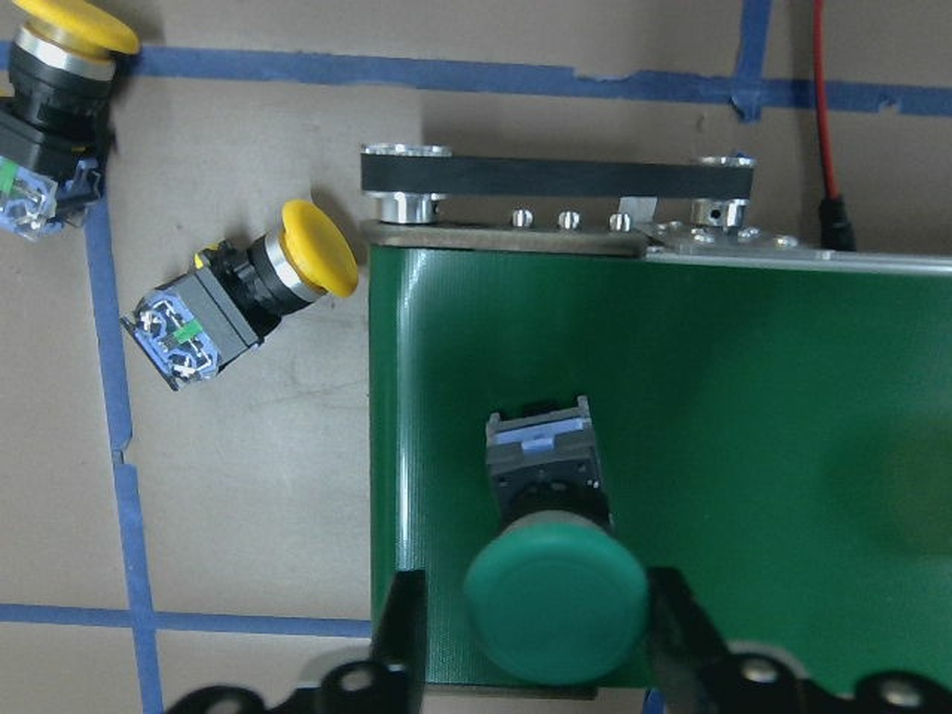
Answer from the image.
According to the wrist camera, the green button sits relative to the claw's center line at 1.3 cm up.
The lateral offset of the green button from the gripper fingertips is 0.3 cm to the right.
